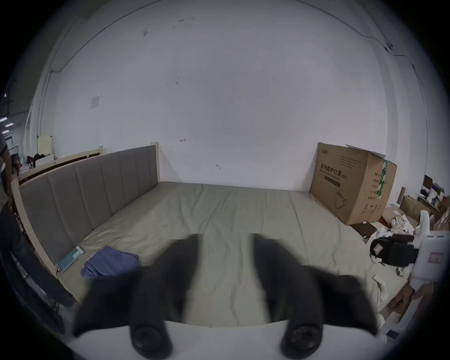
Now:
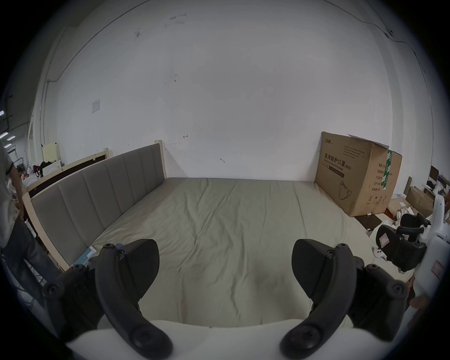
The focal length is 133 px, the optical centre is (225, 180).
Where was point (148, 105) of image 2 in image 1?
[148, 105]
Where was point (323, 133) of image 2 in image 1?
[319, 143]
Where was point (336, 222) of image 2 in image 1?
[333, 230]
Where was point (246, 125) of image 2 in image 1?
[245, 133]
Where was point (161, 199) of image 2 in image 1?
[154, 202]
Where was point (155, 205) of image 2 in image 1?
[147, 208]
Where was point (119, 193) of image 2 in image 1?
[111, 193]
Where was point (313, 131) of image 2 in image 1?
[310, 142]
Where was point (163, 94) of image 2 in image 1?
[164, 96]
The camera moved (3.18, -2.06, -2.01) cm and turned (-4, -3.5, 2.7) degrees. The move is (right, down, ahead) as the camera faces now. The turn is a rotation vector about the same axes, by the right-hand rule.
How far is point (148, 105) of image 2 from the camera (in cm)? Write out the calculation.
Match in image 1: (148, 105)
Lens distortion: too large to triangulate
Depth by eye ≈ 102.9 cm
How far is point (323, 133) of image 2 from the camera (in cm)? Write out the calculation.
Match in image 1: (319, 143)
Lens distortion: too large to triangulate
Depth by eye ≈ 96.9 cm
